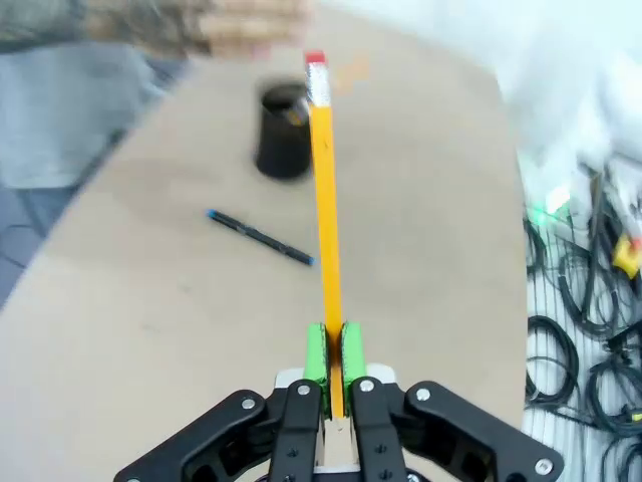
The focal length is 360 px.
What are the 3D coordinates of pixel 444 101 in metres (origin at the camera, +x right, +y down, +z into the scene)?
(0.253, -0.293, 0.672)

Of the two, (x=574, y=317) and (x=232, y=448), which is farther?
(x=574, y=317)

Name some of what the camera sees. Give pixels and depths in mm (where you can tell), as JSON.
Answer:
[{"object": "pencil", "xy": [323, 191]}, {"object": "table", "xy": [231, 291], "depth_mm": 373}]

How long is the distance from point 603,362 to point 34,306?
0.978 metres

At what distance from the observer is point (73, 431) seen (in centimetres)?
25.8

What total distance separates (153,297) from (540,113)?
207.9 centimetres

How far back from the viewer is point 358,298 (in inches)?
15.75

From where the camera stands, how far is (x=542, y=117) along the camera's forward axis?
66.47 inches

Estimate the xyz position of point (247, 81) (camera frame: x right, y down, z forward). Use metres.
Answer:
(-0.124, -0.278, 0.567)

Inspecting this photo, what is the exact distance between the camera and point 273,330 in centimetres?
36.1

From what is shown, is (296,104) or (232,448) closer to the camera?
(232,448)

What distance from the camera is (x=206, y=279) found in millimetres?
374

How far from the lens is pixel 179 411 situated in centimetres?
29.8

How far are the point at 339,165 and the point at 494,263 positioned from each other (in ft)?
0.849

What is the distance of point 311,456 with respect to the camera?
0.078 meters

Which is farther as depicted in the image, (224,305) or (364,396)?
(224,305)

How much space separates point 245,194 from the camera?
1.456 ft

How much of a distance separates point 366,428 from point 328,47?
759mm
